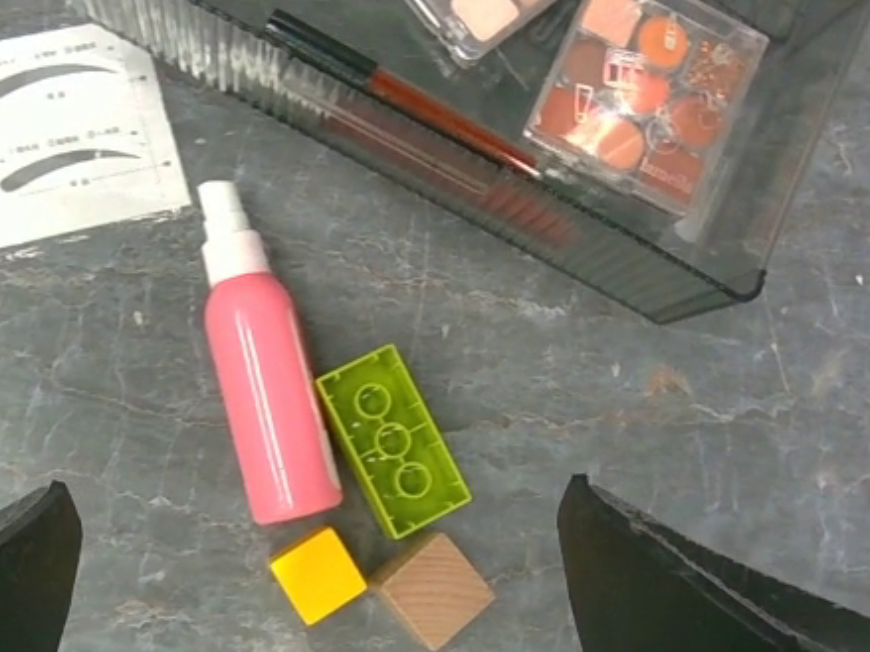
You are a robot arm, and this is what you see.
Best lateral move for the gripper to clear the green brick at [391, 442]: left.
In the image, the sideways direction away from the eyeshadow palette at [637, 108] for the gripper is left.
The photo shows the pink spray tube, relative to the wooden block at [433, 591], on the left.
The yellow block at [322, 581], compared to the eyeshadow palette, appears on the left side in the image.
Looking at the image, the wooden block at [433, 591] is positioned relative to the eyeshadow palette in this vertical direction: down.
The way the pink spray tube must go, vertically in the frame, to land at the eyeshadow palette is up.
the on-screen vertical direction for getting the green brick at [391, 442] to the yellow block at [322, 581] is down
